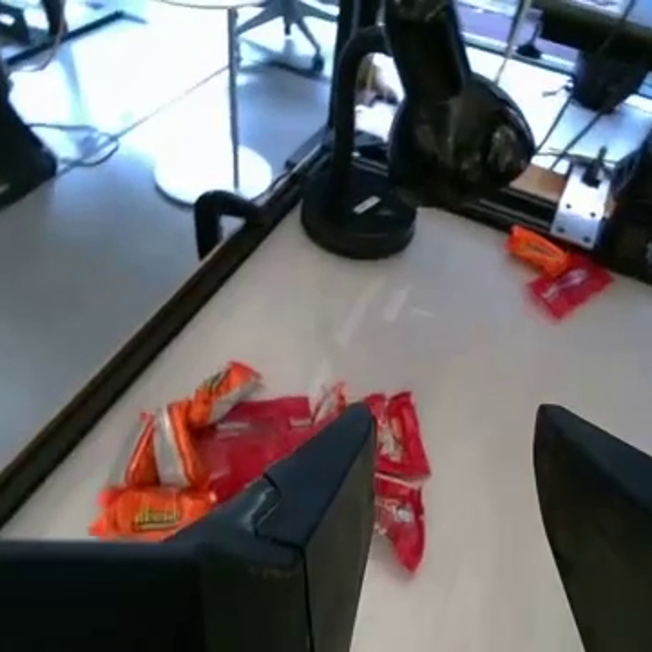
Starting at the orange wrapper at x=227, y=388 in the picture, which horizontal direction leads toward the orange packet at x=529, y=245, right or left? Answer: right
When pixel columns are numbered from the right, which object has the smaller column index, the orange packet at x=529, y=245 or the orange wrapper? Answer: the orange packet
